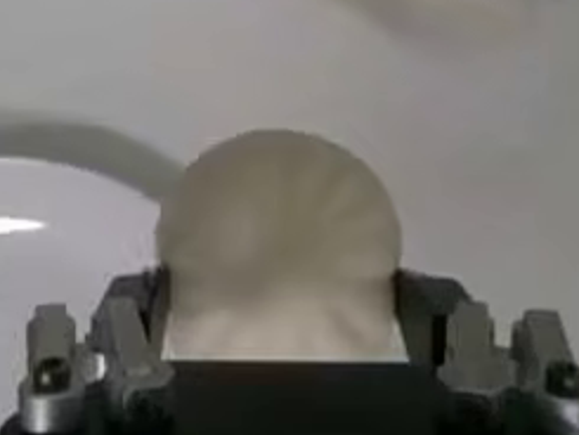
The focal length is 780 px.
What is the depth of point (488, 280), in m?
0.507
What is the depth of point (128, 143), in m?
0.469
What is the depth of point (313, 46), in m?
0.491
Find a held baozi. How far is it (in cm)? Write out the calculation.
Pixel: (277, 242)
Endpoints: (157, 245), (400, 245)
Size in the image = 400 - 157 = 243 px
Actual size ~ 7.4 cm
Distance = focal length * actual size / size in the image = 780 * 7.4 / 243 = 23.8 cm
